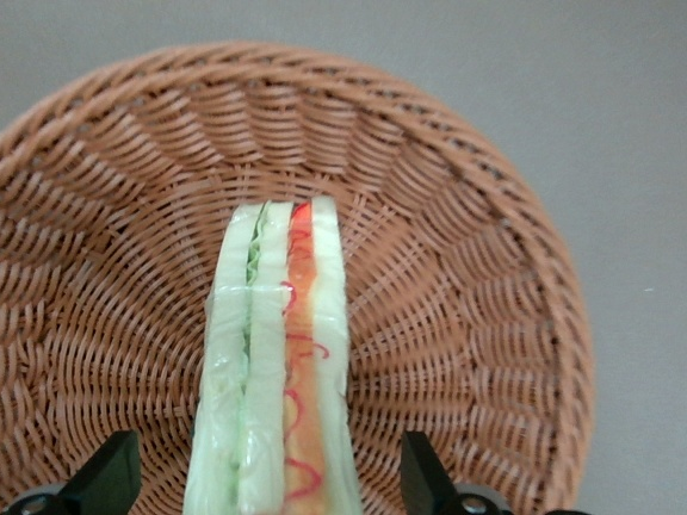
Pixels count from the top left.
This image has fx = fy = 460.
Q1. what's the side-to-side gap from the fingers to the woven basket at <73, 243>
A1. 10.2 centimeters to the left

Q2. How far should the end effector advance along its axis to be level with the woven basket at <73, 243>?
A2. roughly 7.2 centimeters

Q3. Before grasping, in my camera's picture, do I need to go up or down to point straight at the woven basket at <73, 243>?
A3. up

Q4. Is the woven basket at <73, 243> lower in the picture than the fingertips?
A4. no

